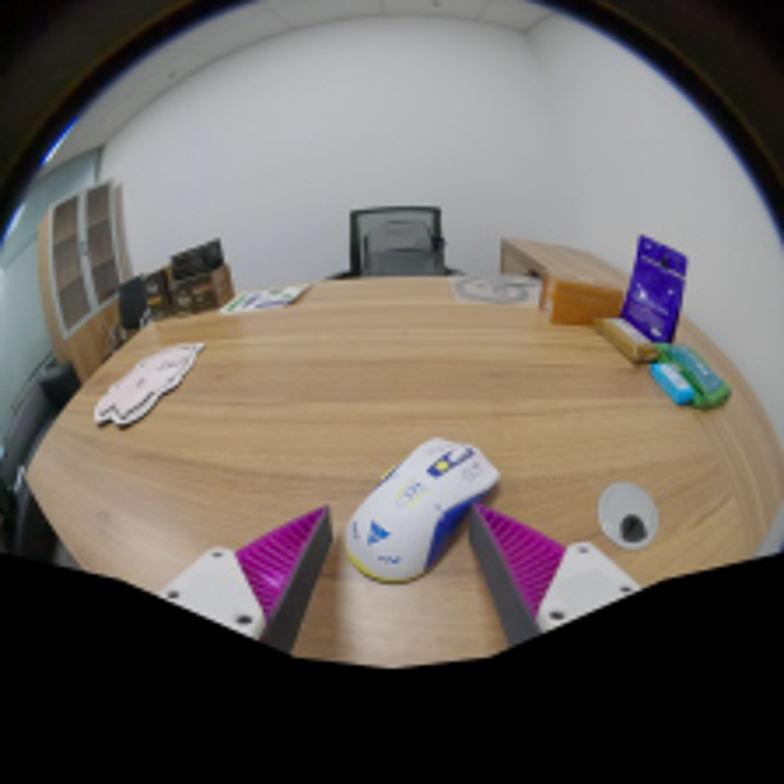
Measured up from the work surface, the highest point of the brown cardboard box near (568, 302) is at 2.6 in.
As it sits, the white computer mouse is 1.8 in tall.
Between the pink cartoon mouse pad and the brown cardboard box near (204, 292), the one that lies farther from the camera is the brown cardboard box.
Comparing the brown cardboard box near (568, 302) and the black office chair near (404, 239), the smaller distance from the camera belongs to the brown cardboard box.
